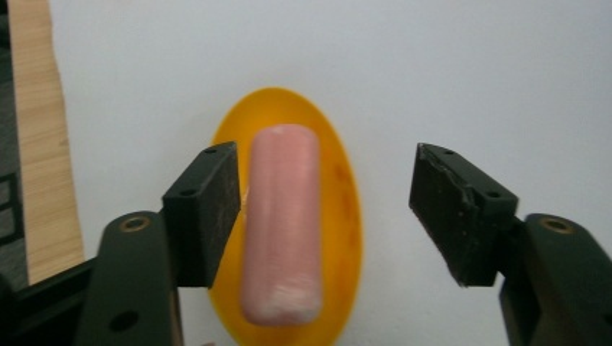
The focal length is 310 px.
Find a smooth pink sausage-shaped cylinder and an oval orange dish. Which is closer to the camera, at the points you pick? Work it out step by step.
Smooth pink sausage-shaped cylinder: at (282, 299), depth ≈ 11.3 cm
Oval orange dish: at (273, 105), depth ≈ 16.3 cm
Comparison: 11.3 < 16.3
Closer: smooth pink sausage-shaped cylinder
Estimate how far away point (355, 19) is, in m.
0.261
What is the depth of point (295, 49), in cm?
24.4
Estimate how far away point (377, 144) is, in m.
0.215
